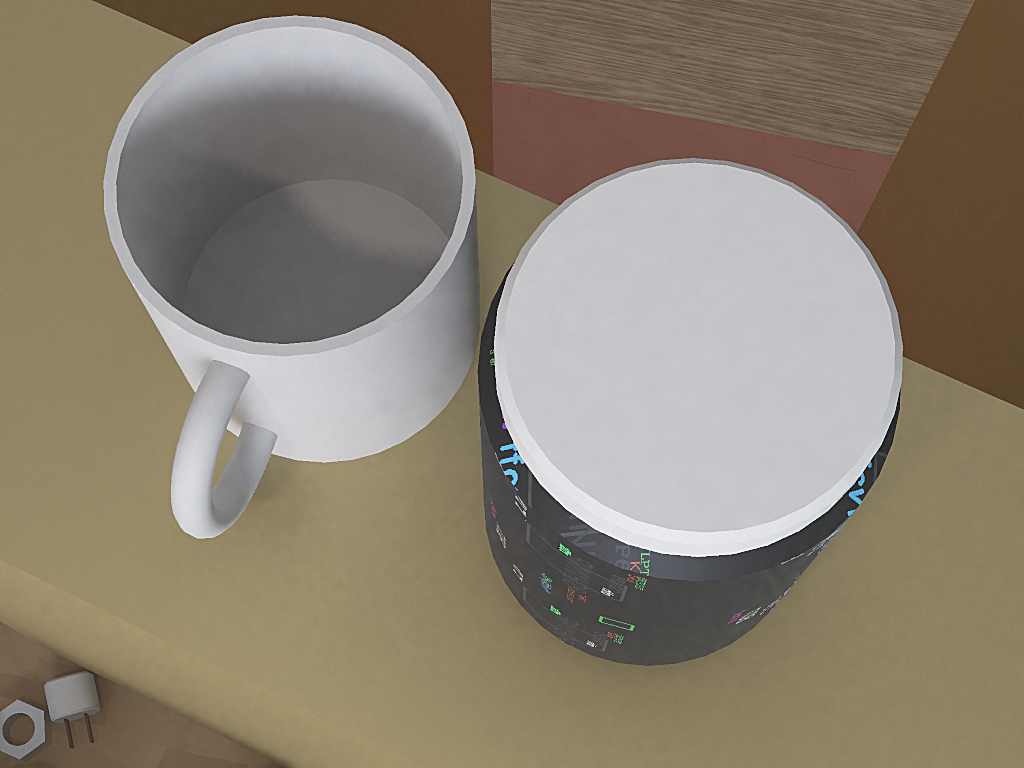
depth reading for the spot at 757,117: 2141 millimetres
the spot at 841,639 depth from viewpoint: 466 millimetres
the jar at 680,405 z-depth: 337 millimetres
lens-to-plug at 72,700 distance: 1056 millimetres
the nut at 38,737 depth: 1056 millimetres
